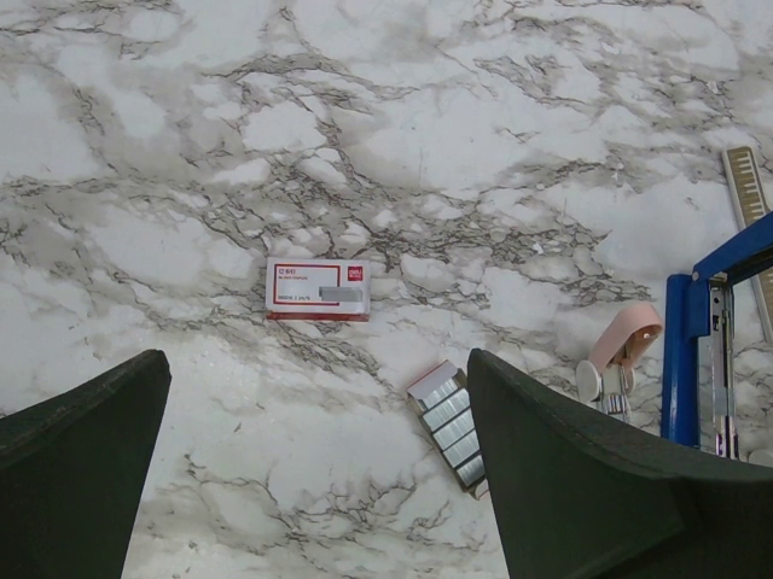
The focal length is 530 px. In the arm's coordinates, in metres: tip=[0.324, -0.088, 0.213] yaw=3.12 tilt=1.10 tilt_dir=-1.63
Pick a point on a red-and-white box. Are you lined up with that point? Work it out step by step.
Red-and-white box: pixel (317, 288)
Going straight down, the gripper lands at: (302, 392)
Gap right in the image ≈ 0.008 m
Gap up in the image ≈ 0.065 m
Image right, in the arm's axes = (cos(yaw), sin(yaw)) = (cos(3.12), sin(3.12)) = (-1.000, 0.022)
Image up, in the arm's axes = (-sin(yaw), cos(yaw)) = (-0.022, -1.000)
Move = gap right × image right + gap up × image up = 0.008 × (-1.000, 0.022) + 0.065 × (-0.022, -1.000) = (-0.009, -0.065) m
Target = tip + move = (0.324, -0.088) + (-0.009, -0.065) = (0.315, -0.153) m
Length of the move = √((-0.009)² + (-0.065)²) = 0.066 m
Lined up (within 0.02 m)? 0.066 ≥ 0.02, so no
